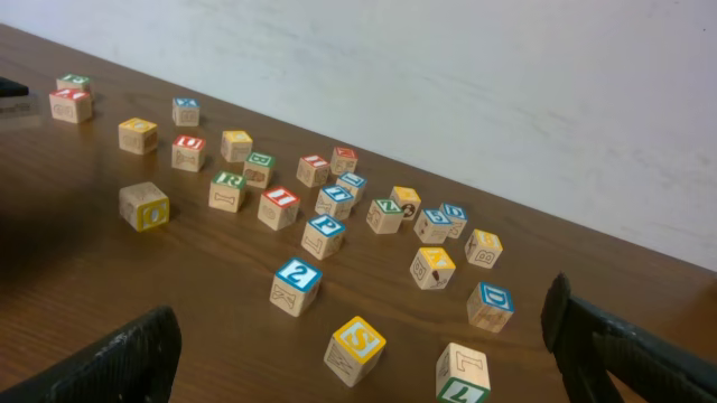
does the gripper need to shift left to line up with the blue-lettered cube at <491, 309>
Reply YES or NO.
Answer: NO
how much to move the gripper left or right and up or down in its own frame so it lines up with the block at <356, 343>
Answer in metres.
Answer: Aligning the claw with the block at <356, 343> in gripper coordinates takes 0.001 metres to the right and 0.125 metres down.
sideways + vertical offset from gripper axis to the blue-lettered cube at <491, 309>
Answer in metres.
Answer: The in-plane displacement from the gripper axis to the blue-lettered cube at <491, 309> amounts to 0.122 metres to the right and 0.155 metres down.
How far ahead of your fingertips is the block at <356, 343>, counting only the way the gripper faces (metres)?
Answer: The remaining forward travel before the fingers are even with the block at <356, 343> is 0.117 metres.
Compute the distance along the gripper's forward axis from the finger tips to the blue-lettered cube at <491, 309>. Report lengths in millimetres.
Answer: Along the tool axis, the blue-lettered cube at <491, 309> sits beyond the tool tip by 186 millimetres.
